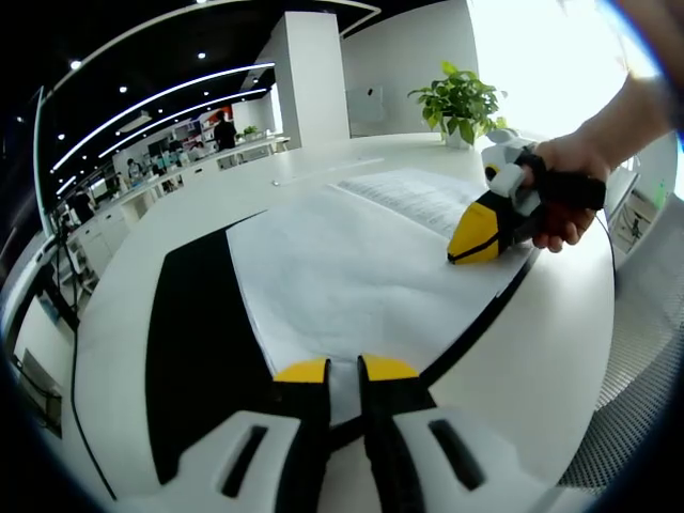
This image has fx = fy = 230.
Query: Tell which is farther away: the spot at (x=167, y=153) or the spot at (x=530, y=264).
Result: The spot at (x=167, y=153), by depth.
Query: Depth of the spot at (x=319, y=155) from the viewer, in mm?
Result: It's about 717 millimetres away.
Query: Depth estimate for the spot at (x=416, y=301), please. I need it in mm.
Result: Its depth is about 148 millimetres.
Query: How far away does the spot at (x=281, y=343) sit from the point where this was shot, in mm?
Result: Looks like 134 millimetres.
